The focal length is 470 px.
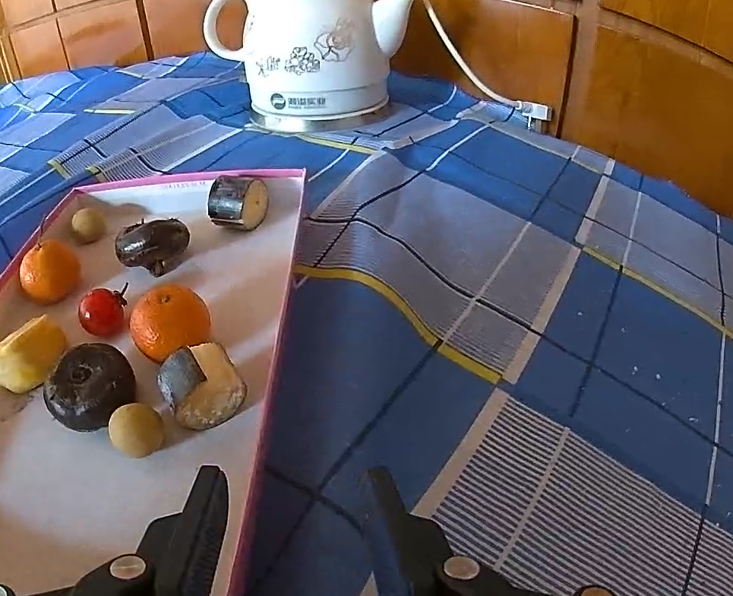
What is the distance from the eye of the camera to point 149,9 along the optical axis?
0.697 m

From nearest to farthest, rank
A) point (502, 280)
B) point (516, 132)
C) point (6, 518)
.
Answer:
1. point (6, 518)
2. point (502, 280)
3. point (516, 132)

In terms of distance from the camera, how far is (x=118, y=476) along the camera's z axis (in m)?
0.170

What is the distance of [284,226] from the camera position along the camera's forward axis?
0.307 meters

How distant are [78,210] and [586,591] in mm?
378

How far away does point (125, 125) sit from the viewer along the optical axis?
451 mm

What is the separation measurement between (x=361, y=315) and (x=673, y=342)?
209 millimetres

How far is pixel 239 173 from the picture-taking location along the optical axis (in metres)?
0.309

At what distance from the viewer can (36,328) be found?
199 millimetres

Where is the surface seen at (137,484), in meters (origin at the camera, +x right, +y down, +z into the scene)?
(-0.095, 0.078, 0.168)

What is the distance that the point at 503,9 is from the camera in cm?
44.8

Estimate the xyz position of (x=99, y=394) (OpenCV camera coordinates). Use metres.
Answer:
(-0.115, 0.040, 0.175)

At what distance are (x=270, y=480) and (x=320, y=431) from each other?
28 mm

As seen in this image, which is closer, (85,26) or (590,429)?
(590,429)

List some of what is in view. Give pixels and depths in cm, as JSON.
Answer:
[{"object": "cloth", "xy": [567, 355], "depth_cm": 24.4}]

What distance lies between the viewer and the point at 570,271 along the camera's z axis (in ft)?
0.988

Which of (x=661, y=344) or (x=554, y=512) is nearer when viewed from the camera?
(x=554, y=512)

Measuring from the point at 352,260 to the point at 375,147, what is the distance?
17.3cm
